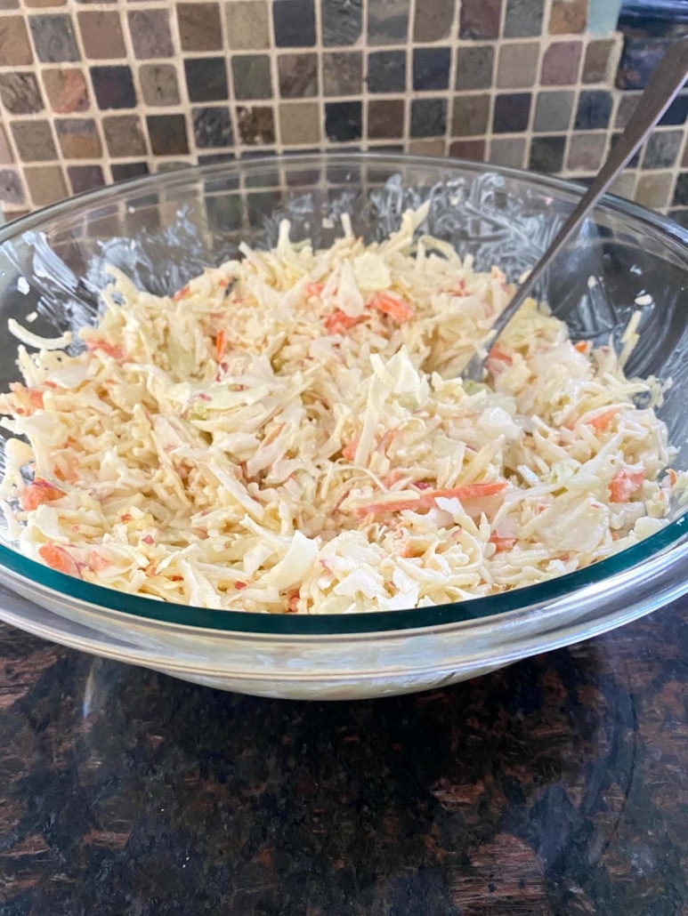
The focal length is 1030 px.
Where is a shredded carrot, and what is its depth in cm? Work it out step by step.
Position in the image: (434, 495)
Opposite edges: (357, 512), (505, 485)
Apparent span = √((505 - 357)² + (512 - 485)²) = 150 px
True span ≈ 5.3 cm
Distance = focal length · true span / apparent span = 1030 · 5.3 / 150 = 36.4 cm
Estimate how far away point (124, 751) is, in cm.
34.7
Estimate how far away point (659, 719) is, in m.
0.35
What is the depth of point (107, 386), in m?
0.41
